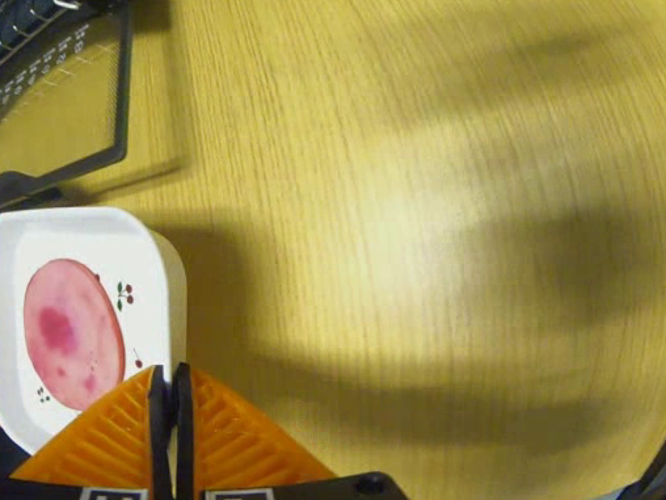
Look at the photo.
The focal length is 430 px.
distance from camera to the point at x=235, y=154 - 19.7 cm
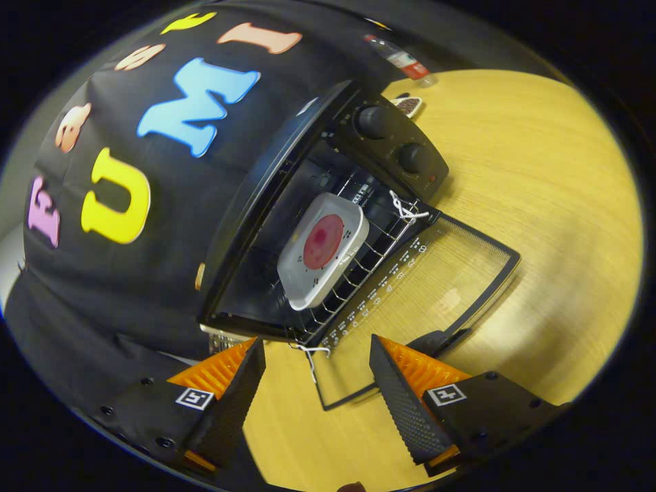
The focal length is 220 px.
distance from camera to the point at x=169, y=281 - 62.0 cm
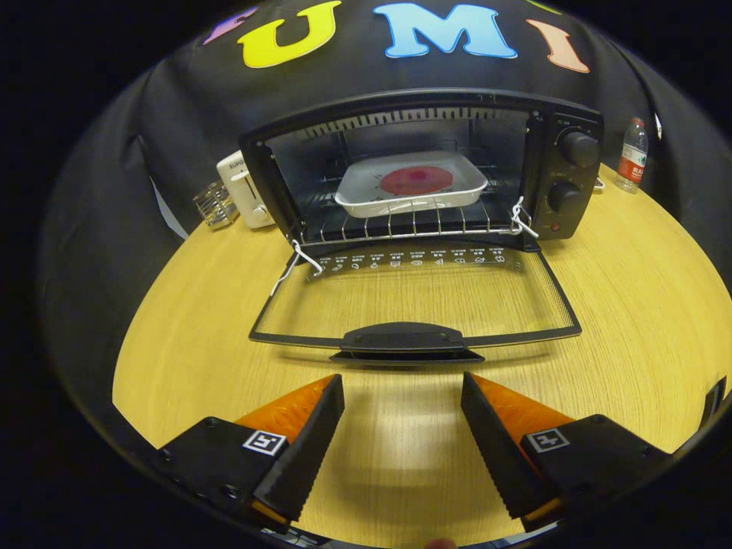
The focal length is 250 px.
distance from camera to the point at x=523, y=406 - 8.4 cm
